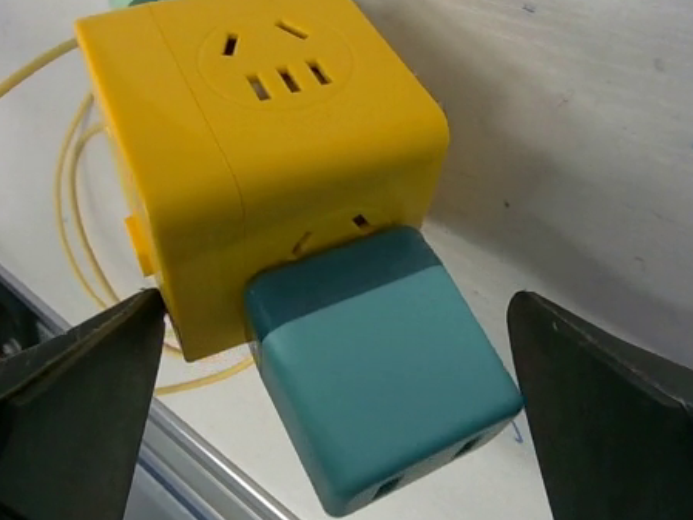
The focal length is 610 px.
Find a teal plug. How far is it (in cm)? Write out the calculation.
Position in the image: (386, 378)
Edge pixels: (323, 254), (431, 469)
Apparent span = √((431 − 323)² + (469 − 254)²) = 241 px
Real span ≈ 4.5 cm
Depth = focal length × real span / apparent span = 610 × 4.5 / 241 = 11.4 cm
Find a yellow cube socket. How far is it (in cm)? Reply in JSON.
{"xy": [277, 138], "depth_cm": 10.8}
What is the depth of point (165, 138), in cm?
10.6
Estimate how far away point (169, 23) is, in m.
0.123
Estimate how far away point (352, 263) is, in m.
0.122
